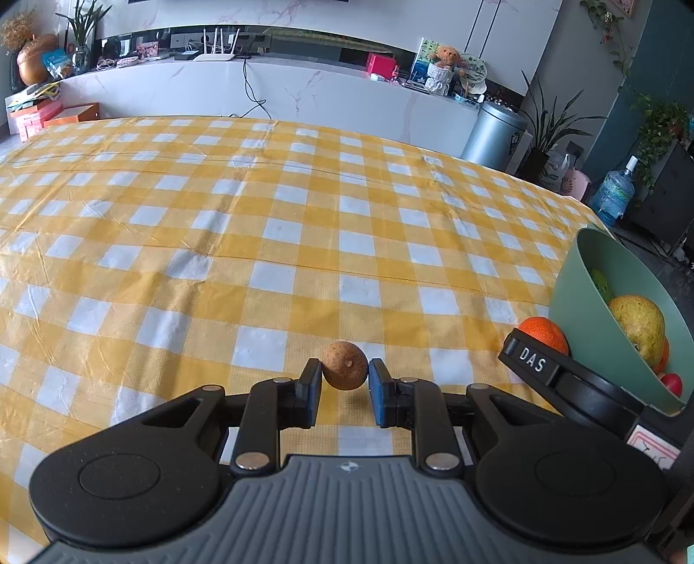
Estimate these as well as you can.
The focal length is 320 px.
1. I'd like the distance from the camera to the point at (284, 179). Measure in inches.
I'd estimate 12 inches.
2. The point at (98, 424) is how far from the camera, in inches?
Somewhere near 5 inches.
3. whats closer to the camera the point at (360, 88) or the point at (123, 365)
The point at (123, 365) is closer.
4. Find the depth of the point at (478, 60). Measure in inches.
Roughly 54 inches.
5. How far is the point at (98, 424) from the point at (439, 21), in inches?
It's about 78 inches.
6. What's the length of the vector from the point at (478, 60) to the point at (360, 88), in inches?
Around 29 inches.
